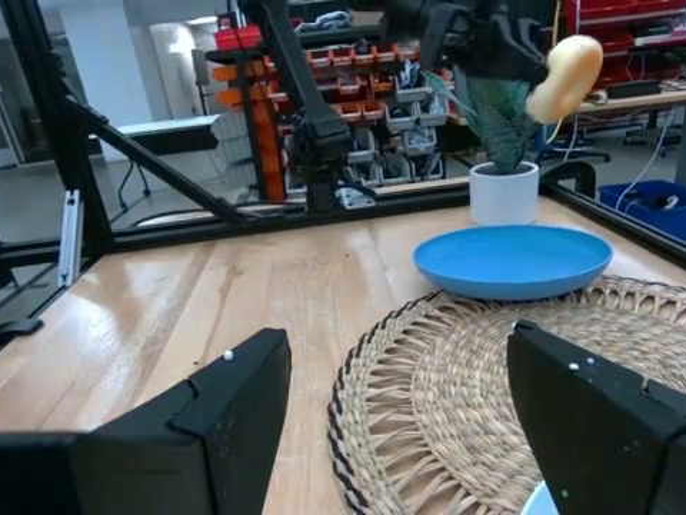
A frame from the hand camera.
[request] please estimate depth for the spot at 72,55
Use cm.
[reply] The depth is 463.4 cm.
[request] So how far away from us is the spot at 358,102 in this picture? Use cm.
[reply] 227.2 cm from the camera.
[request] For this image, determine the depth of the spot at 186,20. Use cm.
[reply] Around 455.3 cm.
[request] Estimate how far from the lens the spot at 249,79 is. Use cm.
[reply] The depth is 249.5 cm.
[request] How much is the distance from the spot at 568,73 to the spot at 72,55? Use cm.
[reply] Just about 542.9 cm.
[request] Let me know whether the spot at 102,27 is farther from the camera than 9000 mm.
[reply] no
